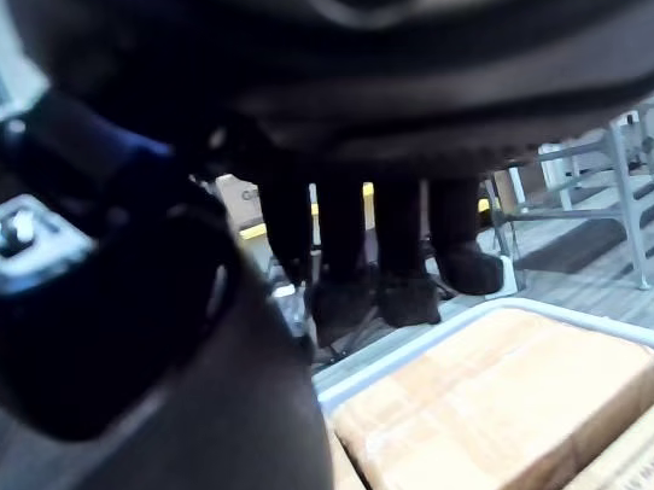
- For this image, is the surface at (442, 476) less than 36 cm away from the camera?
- Yes.
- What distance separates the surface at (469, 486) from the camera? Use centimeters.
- 20.8 cm.
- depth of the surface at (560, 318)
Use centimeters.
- 35.9 cm.
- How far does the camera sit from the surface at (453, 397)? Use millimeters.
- 283 mm.
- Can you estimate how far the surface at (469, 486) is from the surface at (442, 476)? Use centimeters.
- 1.8 cm.
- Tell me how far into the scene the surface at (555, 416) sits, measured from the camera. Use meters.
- 0.233 m.
